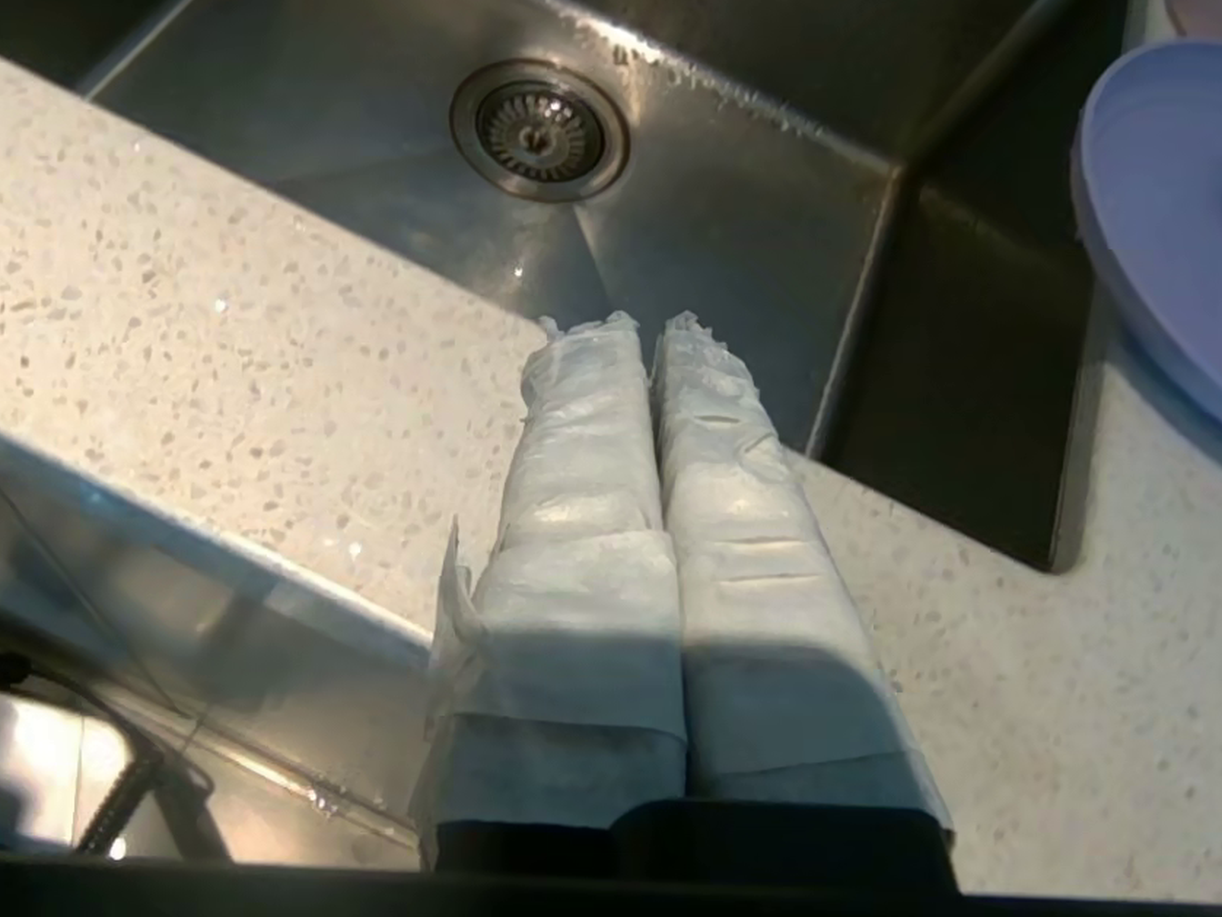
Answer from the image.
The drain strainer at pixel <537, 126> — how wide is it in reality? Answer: 119 mm
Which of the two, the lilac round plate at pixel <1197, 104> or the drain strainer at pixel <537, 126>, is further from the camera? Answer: the drain strainer
